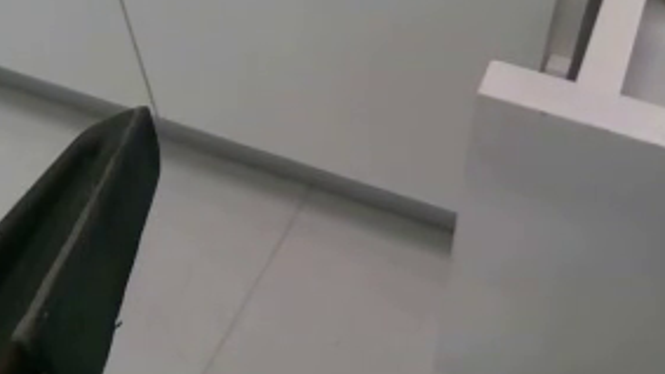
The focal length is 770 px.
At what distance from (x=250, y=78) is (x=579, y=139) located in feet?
1.513

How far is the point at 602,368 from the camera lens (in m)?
0.352

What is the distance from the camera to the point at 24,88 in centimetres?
96.3

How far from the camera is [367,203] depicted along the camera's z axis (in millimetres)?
857

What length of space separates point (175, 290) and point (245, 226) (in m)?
0.102

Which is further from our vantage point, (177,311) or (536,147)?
(177,311)

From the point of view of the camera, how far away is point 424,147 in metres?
0.655

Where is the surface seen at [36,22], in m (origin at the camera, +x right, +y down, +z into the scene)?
(-0.287, -0.159, 0.749)

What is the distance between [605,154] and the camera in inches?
10.14

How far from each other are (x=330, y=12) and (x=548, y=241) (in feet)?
1.062

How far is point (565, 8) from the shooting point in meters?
0.493

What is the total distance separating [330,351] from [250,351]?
0.256 feet

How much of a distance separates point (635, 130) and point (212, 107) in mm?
547

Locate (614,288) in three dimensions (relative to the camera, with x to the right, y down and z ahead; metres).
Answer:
(0.115, 0.042, 0.306)

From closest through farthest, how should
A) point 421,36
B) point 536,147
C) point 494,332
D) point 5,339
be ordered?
point 5,339 < point 536,147 < point 494,332 < point 421,36

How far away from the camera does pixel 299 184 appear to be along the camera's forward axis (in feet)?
2.873

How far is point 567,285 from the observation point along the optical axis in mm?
318

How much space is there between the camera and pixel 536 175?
10.96 inches

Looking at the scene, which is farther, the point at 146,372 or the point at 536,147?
the point at 146,372

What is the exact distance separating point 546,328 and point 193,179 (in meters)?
0.596

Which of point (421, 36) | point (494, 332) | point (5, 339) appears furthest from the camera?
point (421, 36)

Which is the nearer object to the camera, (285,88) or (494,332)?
(494,332)

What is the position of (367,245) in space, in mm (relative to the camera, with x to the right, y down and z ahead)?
(37, 64, 825)
